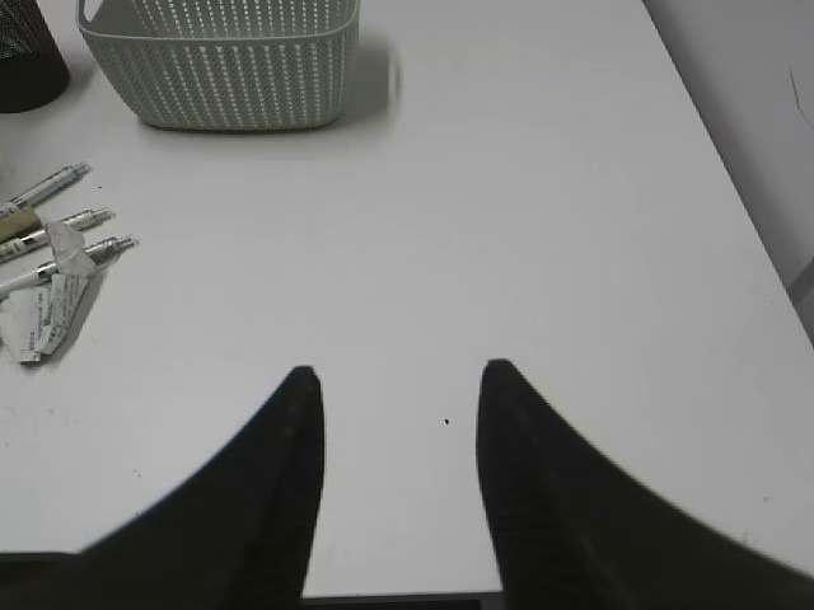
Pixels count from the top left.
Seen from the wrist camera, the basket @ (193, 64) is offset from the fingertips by 144 mm left.
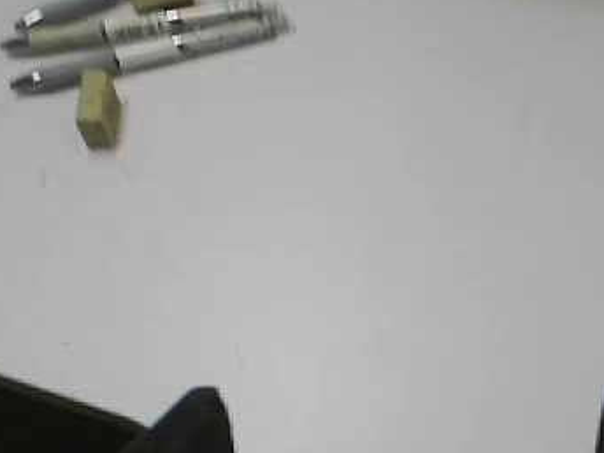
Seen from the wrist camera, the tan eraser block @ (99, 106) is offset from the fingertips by 147 mm left.
